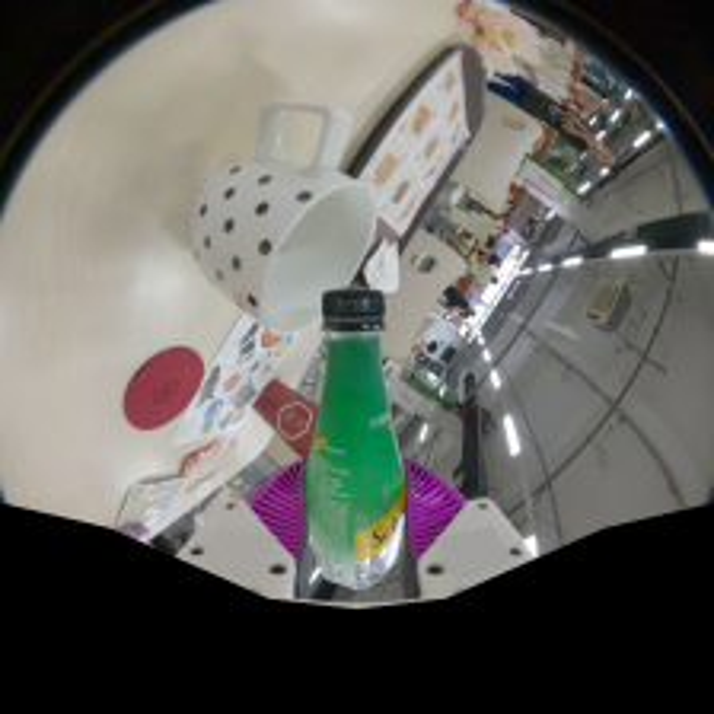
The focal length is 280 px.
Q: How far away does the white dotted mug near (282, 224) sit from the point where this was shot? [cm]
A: 11.7 centimetres
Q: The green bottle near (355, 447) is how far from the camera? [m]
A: 0.099 metres
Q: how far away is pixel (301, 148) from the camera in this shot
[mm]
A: 172 millimetres
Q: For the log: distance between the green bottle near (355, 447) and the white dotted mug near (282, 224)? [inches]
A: 4.0 inches
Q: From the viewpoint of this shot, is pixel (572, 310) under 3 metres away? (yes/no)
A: no
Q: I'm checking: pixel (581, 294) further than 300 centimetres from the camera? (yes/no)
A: yes
